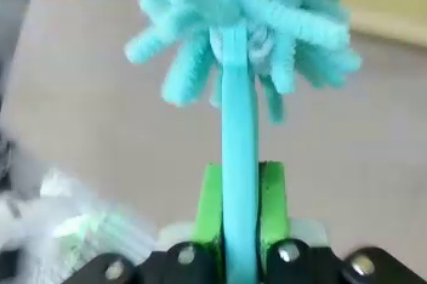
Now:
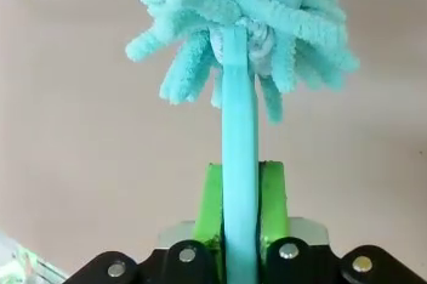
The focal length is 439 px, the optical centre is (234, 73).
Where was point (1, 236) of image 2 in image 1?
[70, 204]
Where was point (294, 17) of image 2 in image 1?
moved
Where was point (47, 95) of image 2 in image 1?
[136, 95]
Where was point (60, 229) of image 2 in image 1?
[130, 187]
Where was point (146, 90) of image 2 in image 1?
[205, 96]
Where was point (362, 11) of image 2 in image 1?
hidden
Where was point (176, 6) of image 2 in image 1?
moved
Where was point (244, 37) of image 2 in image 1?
moved
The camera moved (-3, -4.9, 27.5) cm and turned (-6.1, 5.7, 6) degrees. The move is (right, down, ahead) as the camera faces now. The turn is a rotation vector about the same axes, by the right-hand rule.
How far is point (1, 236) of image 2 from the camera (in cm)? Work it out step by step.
Match in image 1: (70, 204)
Lens distortion: too large to triangulate
Depth by eye ≈ 72.6 cm
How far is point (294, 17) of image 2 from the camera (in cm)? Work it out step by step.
Match in image 1: it moved, so can't triangulate
Depth by eye ≈ 11.0 cm
